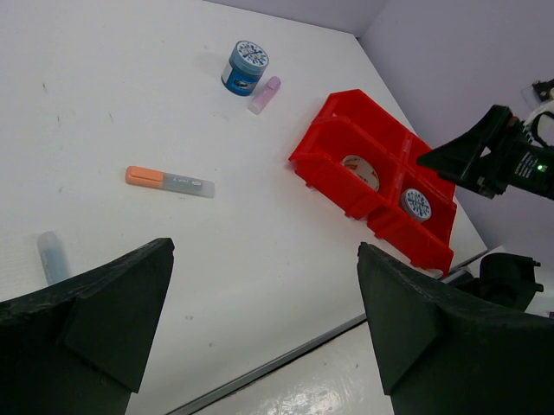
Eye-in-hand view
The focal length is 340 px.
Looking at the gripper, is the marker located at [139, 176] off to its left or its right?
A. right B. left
B.
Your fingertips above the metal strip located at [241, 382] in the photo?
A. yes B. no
A.
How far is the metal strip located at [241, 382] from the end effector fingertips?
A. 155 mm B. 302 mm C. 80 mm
B.
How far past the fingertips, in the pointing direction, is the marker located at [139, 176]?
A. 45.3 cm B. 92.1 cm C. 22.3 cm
C.
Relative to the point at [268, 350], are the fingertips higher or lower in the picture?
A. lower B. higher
B.
